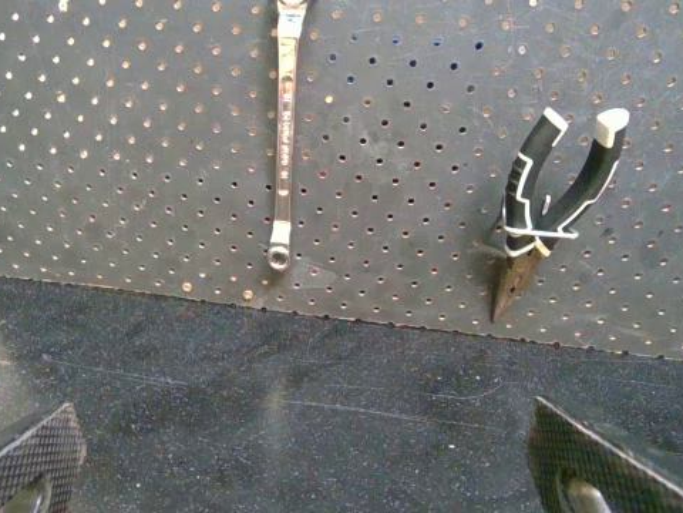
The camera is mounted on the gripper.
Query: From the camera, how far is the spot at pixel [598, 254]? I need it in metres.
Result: Roughly 0.348 m from the viewpoint.
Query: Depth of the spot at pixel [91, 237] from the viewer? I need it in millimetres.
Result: Maybe 361 mm.
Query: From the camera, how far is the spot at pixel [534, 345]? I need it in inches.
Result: 14.9 in.
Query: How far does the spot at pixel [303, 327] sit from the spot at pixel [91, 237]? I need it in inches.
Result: My estimate is 7.5 in.
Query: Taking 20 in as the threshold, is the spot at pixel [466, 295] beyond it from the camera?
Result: no
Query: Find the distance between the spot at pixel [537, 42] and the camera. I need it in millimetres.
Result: 295 mm or so.
